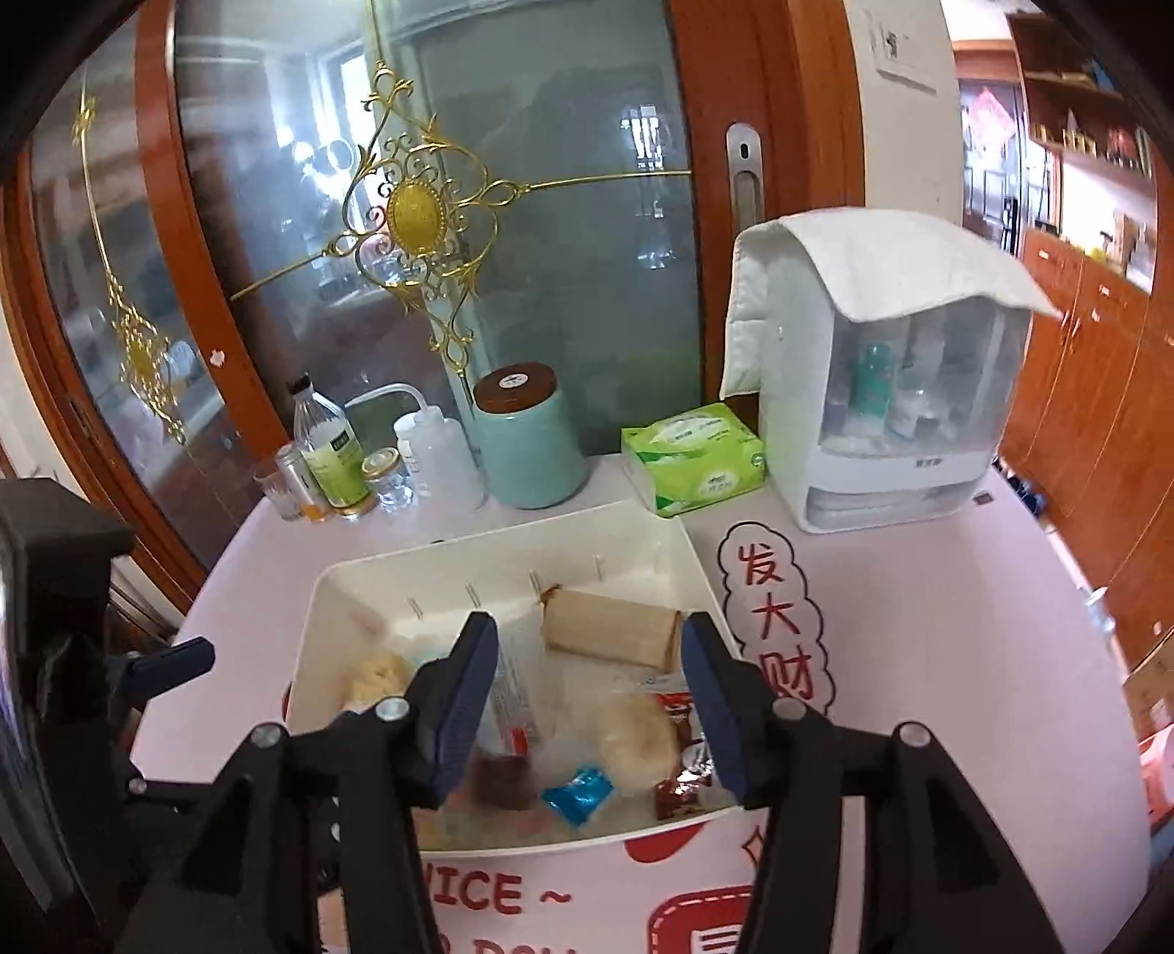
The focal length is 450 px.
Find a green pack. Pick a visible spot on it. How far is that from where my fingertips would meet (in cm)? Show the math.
Where the fingertips would meet: pixel (592, 628), depth ≈ 12.9 cm
Green pack: pixel (695, 459), depth ≈ 42.6 cm
Forward = object depth - fingertip depth = 42.6 - 12.9 = 29.7 cm
Right of the fingertips ≈ 10.2 cm
Down from the fingertips ≈ -8.1 cm
Total distance = √(forward² + right² + down²) = √(29.7² + 10.2² + (-8.1)²) = 32.4 cm
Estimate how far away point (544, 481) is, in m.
0.470
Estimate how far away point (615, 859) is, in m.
0.229
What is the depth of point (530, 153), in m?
0.346
